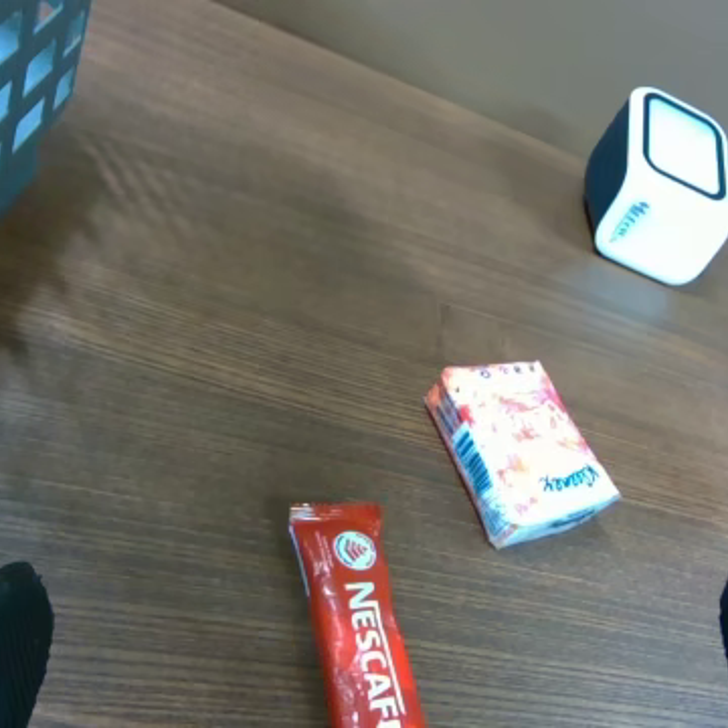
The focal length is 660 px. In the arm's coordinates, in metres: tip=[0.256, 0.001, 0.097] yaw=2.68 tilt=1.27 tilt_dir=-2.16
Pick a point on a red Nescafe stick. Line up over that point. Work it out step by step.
Red Nescafe stick: pixel (354, 650)
Going straight down, the gripper lands: below the image
Gap right in the image ≈ 0.033 m
Gap up in the image ≈ 0.034 m
Image right, in the arm's axes = (cos(yaw), sin(yaw)) = (cos(2.68), sin(2.68)) = (-0.895, 0.445)
Image up, in the arm's axes = (-sin(yaw), cos(yaw)) = (-0.445, -0.895)
Move = gap right × image right + gap up × image up = 0.033 × (-0.895, 0.445) + 0.034 × (-0.445, -0.895) = (-0.045, -0.016) m
New position = tip + move = (0.256, 0.001) + (-0.045, -0.016) = (0.211, -0.015) m
Length of the move = √((-0.045)² + (-0.016)²) = 0.048 m
Lined up to begin with (within 0.02 m)? 0.048 ≥ 0.02, so no
